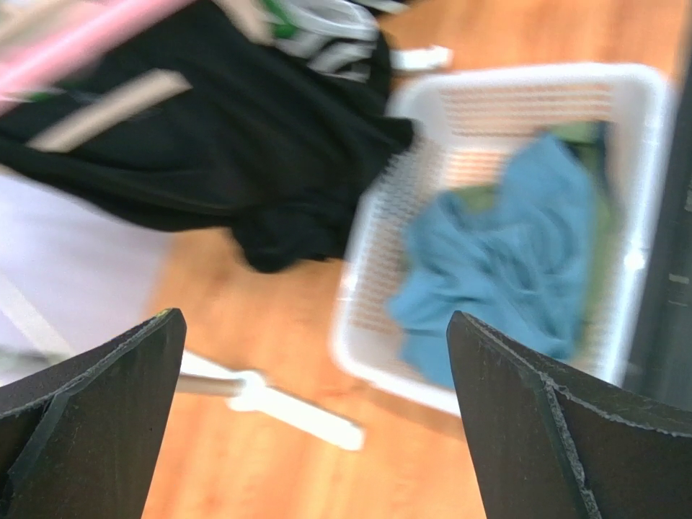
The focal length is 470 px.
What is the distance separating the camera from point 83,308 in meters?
0.730

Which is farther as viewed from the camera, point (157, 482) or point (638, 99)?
point (157, 482)

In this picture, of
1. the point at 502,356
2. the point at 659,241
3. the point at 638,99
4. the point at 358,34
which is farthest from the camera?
the point at 659,241

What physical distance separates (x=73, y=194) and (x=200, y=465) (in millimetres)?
427

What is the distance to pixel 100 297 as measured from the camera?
751 millimetres

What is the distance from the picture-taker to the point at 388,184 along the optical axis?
1.789ft

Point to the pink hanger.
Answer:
(34, 54)

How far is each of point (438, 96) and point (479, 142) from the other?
0.087 m

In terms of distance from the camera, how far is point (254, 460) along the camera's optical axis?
644 millimetres

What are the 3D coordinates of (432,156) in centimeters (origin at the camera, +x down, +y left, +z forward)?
(-13.1, -10.8, 60.2)

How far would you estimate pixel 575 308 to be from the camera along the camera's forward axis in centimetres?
43.0

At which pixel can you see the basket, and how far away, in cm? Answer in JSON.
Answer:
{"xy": [544, 77], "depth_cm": 48.0}

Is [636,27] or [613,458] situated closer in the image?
[613,458]

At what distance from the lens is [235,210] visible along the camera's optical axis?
0.636 metres

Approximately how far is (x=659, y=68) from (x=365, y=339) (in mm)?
440

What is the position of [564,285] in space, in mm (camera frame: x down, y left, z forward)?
(23, -193, 427)

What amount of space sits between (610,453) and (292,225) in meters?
0.569

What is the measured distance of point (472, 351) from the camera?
0.126 metres

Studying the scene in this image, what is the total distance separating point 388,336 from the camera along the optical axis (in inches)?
22.29
